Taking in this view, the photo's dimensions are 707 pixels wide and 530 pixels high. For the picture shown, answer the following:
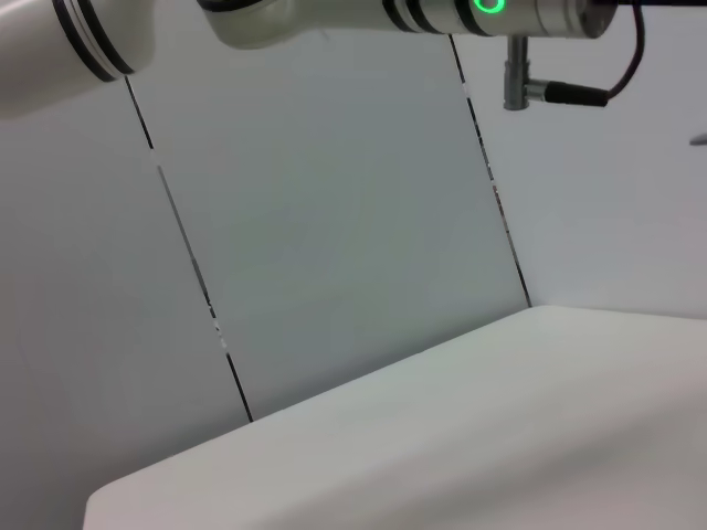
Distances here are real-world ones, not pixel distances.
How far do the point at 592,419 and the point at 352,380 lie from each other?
14.26 inches

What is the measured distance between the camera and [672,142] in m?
0.62

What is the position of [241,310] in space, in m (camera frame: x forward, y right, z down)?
(0.792, -0.142, 0.053)

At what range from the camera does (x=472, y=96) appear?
0.86m

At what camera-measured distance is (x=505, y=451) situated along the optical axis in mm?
517

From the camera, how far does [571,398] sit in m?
0.58

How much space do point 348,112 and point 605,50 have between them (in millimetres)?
304

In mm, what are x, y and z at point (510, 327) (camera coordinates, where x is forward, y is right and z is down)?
(838, 188, 76)

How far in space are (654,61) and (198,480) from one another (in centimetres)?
57.8

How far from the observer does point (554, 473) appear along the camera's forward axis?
46.4 centimetres

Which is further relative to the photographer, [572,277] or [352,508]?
[572,277]

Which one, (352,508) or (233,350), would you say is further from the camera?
(233,350)

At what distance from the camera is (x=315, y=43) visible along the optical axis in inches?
31.73

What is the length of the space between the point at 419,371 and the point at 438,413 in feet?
0.47

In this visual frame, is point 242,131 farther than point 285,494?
Yes

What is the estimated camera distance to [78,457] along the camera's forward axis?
74.5 cm

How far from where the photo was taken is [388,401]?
0.70 m

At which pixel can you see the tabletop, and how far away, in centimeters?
[496,441], 53.9 centimeters
